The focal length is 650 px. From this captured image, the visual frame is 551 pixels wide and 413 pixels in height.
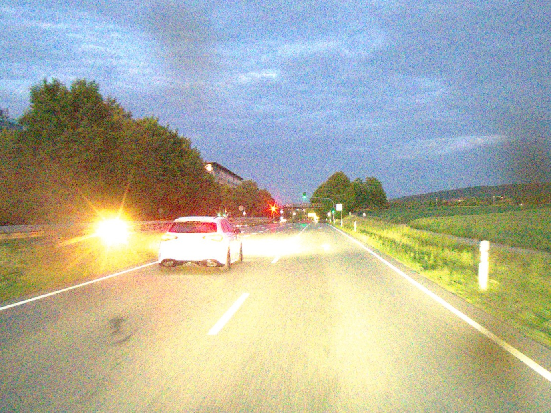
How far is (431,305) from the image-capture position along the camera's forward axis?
10711mm

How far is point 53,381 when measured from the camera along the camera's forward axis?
5.98 metres

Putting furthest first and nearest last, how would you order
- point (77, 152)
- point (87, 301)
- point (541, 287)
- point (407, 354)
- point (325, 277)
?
1. point (77, 152)
2. point (325, 277)
3. point (541, 287)
4. point (87, 301)
5. point (407, 354)

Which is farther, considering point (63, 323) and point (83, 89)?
point (83, 89)

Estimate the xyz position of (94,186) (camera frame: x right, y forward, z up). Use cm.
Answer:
(-1559, 5734, 164)

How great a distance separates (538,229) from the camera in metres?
37.3

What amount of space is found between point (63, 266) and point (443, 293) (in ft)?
28.4

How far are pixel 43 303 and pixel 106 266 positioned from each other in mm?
6031

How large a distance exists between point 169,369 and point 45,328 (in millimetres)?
3085

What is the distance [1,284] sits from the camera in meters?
11.5

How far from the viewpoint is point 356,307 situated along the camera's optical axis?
10.6 m

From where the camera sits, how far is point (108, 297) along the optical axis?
11.6 meters

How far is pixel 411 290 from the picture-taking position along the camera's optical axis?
1268cm

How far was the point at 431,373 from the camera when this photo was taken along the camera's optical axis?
615 cm

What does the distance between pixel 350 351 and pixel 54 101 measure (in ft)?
179

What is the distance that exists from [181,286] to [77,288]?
202cm

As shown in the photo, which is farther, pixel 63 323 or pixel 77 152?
pixel 77 152

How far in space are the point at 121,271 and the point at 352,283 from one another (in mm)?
6430

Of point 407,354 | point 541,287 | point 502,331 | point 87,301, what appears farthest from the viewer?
point 541,287

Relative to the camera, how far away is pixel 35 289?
42.5ft

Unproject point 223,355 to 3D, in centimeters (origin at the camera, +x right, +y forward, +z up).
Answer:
(-56, 697, -152)

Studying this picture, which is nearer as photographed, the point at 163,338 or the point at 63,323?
the point at 163,338

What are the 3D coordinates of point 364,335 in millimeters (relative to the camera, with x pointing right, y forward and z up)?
(1111, 7986, -1532)
